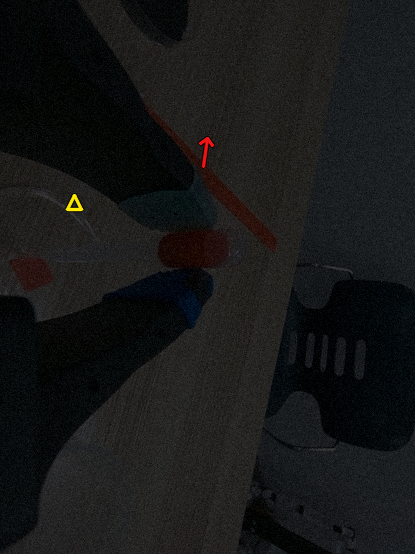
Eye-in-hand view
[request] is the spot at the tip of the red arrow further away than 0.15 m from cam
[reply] yes
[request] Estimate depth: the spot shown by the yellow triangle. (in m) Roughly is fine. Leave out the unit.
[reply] 0.22
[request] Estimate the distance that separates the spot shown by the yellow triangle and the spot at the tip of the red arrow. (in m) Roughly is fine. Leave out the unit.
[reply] 0.16
